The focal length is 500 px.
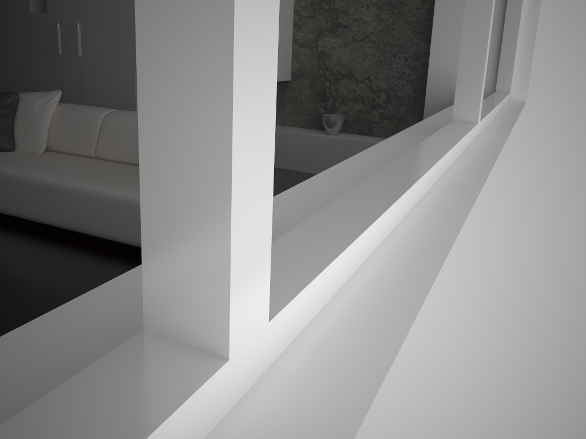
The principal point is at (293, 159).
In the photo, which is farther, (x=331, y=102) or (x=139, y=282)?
(x=331, y=102)

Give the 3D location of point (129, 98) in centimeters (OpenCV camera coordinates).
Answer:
(-190, -71, 587)

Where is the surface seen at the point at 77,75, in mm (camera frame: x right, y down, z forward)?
(-2642, -1023, 6178)

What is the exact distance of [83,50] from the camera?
605cm

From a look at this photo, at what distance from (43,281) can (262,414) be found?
2442mm

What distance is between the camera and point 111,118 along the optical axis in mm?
3627

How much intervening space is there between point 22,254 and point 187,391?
2857 mm

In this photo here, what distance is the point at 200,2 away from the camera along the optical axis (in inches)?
17.2

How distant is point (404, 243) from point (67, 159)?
3.18 meters

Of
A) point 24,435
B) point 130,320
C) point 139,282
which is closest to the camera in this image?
point 24,435

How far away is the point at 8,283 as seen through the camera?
2538 millimetres

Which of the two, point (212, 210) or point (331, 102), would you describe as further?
point (331, 102)

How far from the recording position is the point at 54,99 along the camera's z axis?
3.83m

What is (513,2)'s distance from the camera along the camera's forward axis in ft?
12.7

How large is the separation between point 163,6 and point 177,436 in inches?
14.9

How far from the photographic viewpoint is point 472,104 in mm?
2198

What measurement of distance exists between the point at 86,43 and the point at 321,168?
331 cm

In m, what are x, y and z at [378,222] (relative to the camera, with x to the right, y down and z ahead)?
(0.16, 0.12, 0.93)

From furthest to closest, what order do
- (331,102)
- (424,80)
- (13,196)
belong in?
(331,102) > (424,80) > (13,196)

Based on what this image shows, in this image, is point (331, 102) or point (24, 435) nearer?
point (24, 435)

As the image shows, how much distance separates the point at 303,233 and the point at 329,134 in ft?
13.5

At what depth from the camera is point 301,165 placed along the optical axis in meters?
5.01

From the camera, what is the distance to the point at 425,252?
935 millimetres
